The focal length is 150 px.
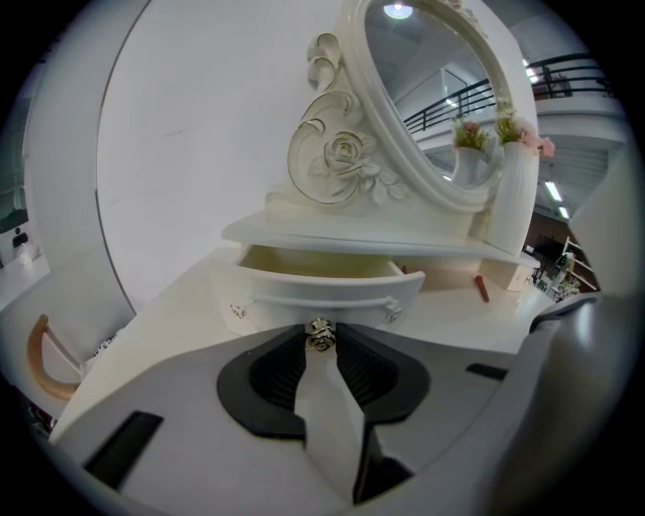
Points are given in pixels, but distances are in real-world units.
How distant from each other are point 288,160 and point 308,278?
0.615 ft

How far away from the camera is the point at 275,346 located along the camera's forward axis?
72 millimetres

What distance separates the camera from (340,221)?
22.0cm

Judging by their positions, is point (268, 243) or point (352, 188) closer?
point (268, 243)

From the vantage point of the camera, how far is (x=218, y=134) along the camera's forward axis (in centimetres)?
18.9

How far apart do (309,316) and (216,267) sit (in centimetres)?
7.9

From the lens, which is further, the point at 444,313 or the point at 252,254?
the point at 444,313

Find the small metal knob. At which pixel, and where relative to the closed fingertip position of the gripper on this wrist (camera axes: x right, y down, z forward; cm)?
(318, 332), offset (-0.9, 0.2, -0.7)

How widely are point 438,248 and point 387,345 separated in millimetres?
131

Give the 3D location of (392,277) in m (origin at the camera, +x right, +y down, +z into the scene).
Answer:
(0.055, 0.017, 0.110)

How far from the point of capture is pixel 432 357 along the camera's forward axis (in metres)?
0.05

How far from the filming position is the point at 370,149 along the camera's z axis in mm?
203

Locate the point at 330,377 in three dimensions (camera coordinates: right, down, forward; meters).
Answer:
(0.007, 0.097, 0.101)

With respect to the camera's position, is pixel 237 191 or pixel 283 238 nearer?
pixel 283 238

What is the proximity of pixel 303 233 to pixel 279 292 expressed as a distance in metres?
0.05

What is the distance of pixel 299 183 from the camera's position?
0.21m

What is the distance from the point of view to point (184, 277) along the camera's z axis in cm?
18.7

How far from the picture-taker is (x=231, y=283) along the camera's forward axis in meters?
0.10
